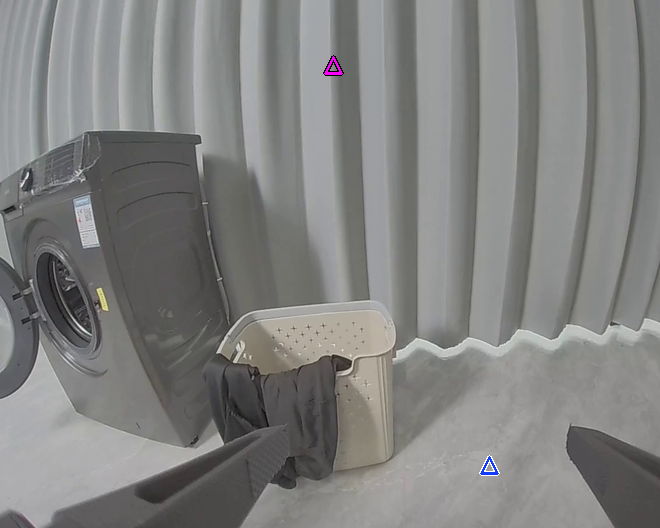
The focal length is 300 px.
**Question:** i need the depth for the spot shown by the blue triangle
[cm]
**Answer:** 58

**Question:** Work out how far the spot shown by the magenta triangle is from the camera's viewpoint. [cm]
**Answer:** 86

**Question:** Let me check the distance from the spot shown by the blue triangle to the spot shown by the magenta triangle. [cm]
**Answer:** 120

